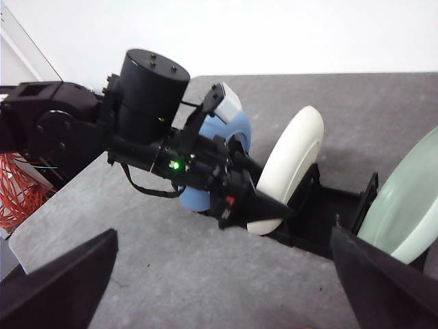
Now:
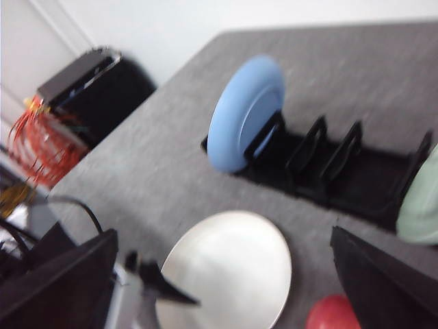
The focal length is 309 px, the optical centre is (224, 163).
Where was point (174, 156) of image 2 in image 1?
[145, 195]
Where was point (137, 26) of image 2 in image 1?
[112, 68]
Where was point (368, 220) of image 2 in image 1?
[328, 255]
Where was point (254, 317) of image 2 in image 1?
out of view
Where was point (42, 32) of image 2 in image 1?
[14, 71]
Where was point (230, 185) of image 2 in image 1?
[200, 223]
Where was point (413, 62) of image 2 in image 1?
[363, 110]
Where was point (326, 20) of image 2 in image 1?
[288, 70]
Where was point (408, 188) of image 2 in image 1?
[362, 224]
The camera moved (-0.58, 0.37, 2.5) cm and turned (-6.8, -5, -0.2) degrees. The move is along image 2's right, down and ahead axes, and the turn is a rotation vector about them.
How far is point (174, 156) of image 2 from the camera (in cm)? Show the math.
Same point in image 1: (145, 195)
Lens distortion: small
With the camera's turn undone = (145, 195) rotated by (6.8, 5, 0.2) degrees = (173, 158)
Shift in y = 158 - 156 = 2 px, too small to triangulate
Depth ~ 69.5 cm
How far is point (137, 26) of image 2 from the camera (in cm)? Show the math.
Same point in image 1: (112, 68)
Lens distortion: small
With the camera's turn undone = (112, 68) rotated by (6.8, 5, 0.2) degrees = (138, 29)
Shift in y = 29 - 26 = 3 px, too small to triangulate
Depth ~ 140.7 cm
